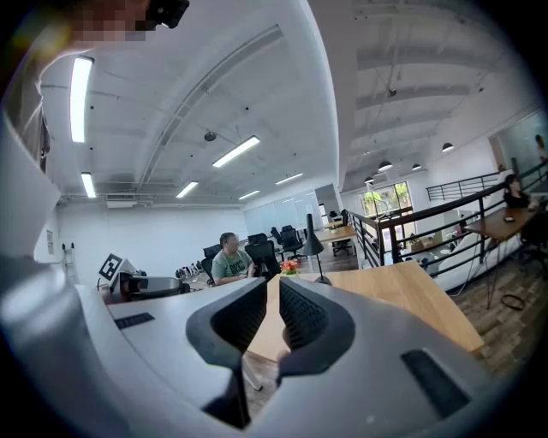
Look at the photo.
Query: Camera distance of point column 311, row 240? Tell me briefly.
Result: The z-distance from the camera to point column 311, row 240 is 32.1 inches.
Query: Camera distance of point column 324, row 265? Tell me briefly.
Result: The z-distance from the camera to point column 324, row 265 is 108.6 inches.
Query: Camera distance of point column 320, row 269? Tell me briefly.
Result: The z-distance from the camera to point column 320, row 269 is 35.8 inches.
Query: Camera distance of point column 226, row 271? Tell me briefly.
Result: The z-distance from the camera to point column 226, row 271 is 54.9 inches.
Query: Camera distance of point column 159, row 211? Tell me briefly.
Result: The z-distance from the camera to point column 159, row 211 is 149.3 inches.
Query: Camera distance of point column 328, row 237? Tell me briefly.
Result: The z-distance from the camera to point column 328, row 237 is 89.9 inches.
